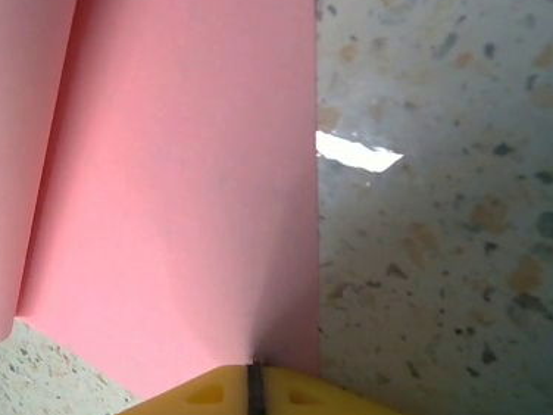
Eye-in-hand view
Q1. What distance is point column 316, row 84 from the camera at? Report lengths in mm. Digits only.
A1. 64

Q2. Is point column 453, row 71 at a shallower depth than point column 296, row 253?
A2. yes

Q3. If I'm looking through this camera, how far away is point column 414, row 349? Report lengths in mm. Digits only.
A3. 73

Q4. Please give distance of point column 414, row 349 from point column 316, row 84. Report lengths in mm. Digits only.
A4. 35

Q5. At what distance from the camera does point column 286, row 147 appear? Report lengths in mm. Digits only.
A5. 70

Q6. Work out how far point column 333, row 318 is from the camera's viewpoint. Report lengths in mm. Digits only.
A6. 79

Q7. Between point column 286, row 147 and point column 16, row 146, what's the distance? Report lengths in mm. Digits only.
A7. 47

